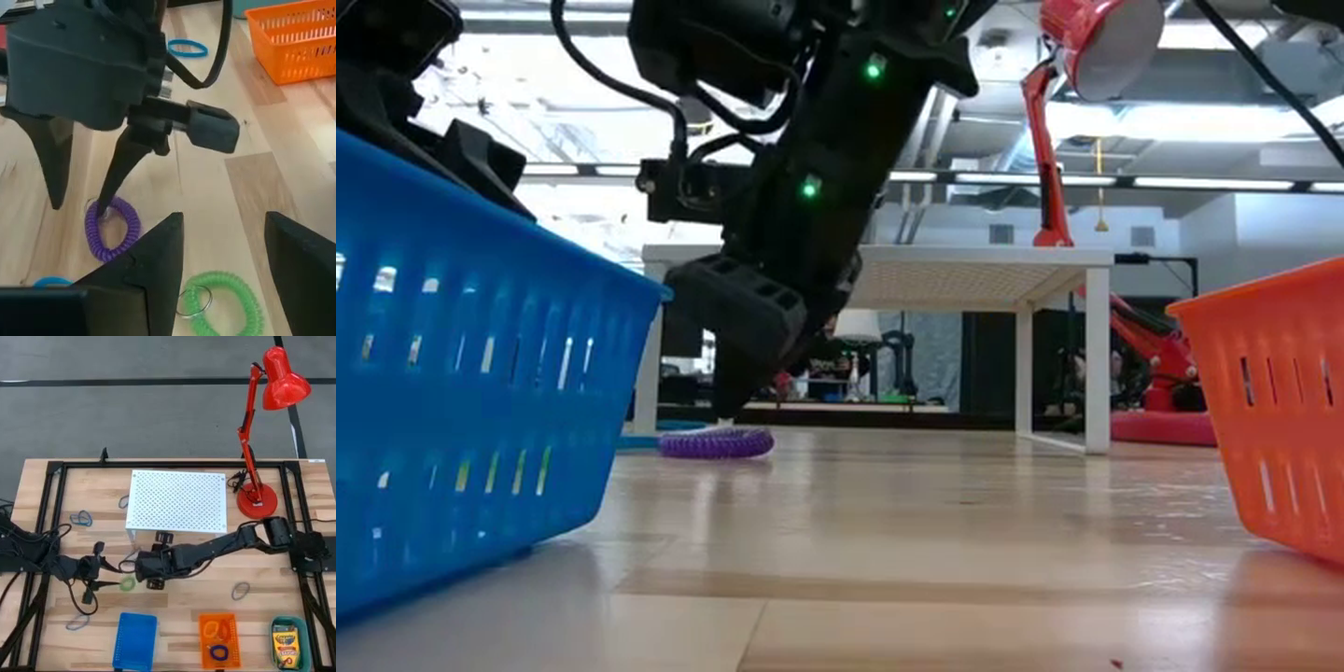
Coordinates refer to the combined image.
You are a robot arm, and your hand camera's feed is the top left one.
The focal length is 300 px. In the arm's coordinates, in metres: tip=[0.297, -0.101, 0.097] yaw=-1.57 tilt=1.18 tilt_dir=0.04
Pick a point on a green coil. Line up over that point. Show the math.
Green coil: at (220, 298)
Going straight down, the gripper lands at: (233, 331)
Gap right in the image ≈ -0.007 m
Gap up in the image ≈ 0.020 m
Image right, in the arm's axes = (cos(yaw), sin(yaw)) = (cos(-1.57), sin(-1.57)) = (0.001, -1.000)
Image up, in the arm's axes = (-sin(yaw), cos(yaw)) = (1.000, 0.001)
Move = gap right × image right + gap up × image up = -0.007 × (0.001, -1.000) + 0.020 × (1.000, 0.001) = (0.020, 0.007) m
New position = tip + move = (0.297, -0.101) + (0.020, 0.007) = (0.317, -0.094) m
Length of the move = √(0.020² + 0.007²) = 0.021 m
Lined up before moving (within 0.02 m)? 0.021 ≥ 0.02, so no
